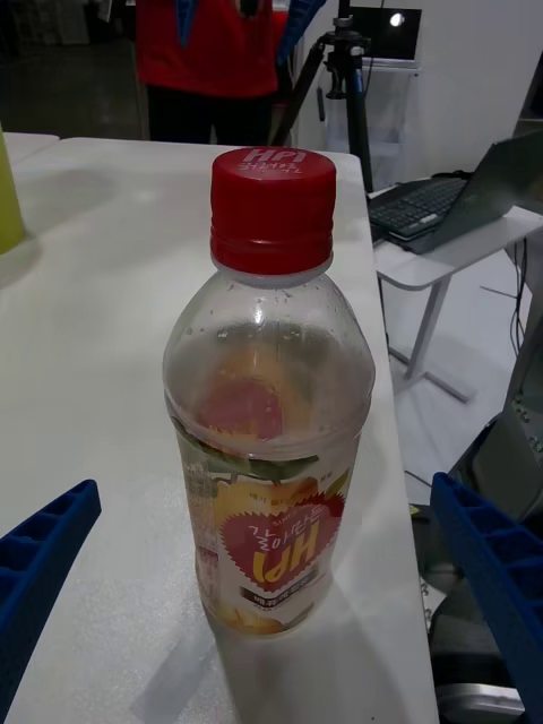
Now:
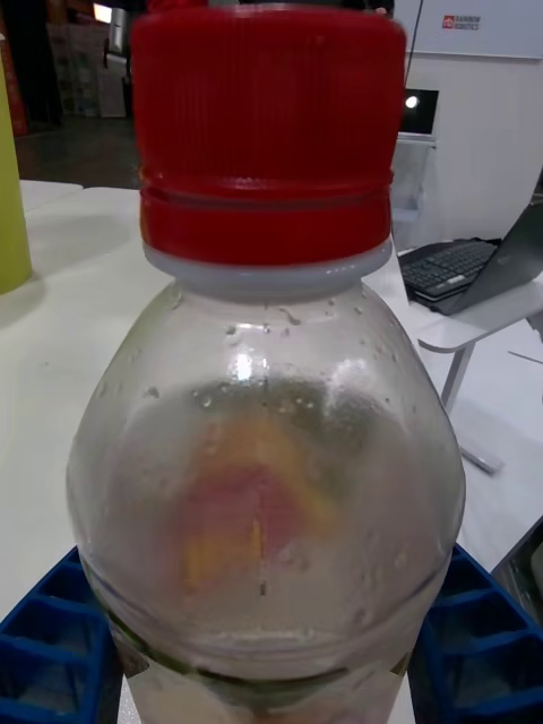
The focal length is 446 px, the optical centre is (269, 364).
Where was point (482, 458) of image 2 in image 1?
[455, 387]
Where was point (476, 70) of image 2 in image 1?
out of view
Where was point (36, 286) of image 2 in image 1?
[32, 245]
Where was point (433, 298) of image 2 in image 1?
[406, 237]
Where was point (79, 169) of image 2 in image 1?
[46, 107]
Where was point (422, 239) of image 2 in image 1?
[404, 173]
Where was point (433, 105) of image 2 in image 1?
[416, 28]
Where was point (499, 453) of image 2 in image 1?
[473, 382]
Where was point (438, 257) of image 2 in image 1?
[413, 196]
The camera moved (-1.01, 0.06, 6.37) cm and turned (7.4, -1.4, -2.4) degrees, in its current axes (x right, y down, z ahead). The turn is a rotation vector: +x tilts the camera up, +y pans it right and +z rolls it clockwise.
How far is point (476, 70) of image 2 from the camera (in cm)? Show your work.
Same point in image 1: out of view, so can't triangulate
Estimated depth ~ 215.0 cm
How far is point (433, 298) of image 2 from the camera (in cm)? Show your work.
Same point in image 1: (406, 237)
Lens distortion: small
Corrected for the turn = (406, 237) rotated by (-7.4, 1.4, 2.4) degrees = (418, 303)
Parallax in x = 418 - 433 = -15 px
Pixels from centre = 418 - 269 = 149 px
Depth = (focal length * move right - pixels from centre * move ahead) / parallax = (446 * (-1.01) - 149 * 6.37) / (-15) = (-450.46 - 949.13) / (-15) = -1399.59 / (-15) = 93.3 cm
